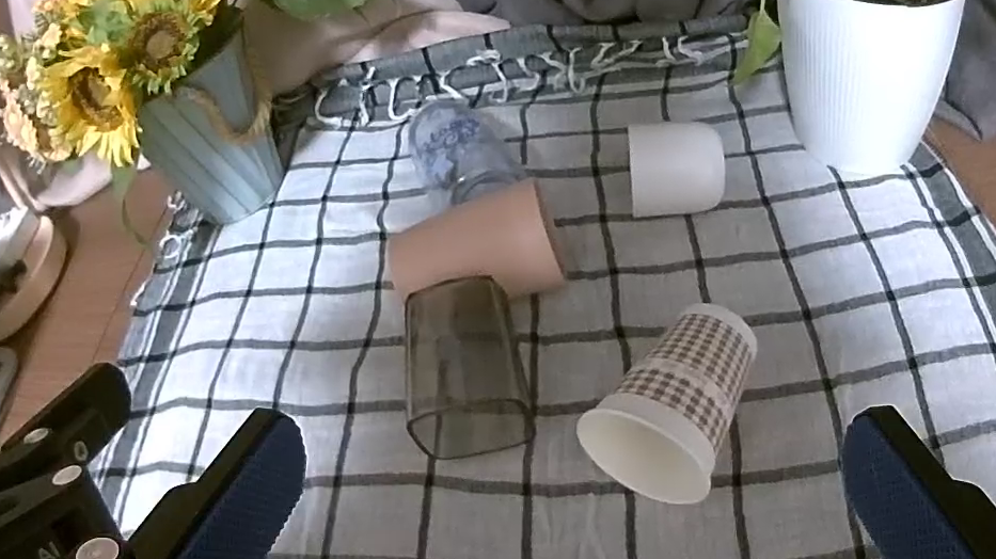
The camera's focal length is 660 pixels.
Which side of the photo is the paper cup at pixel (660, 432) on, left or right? right
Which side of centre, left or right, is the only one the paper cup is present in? right
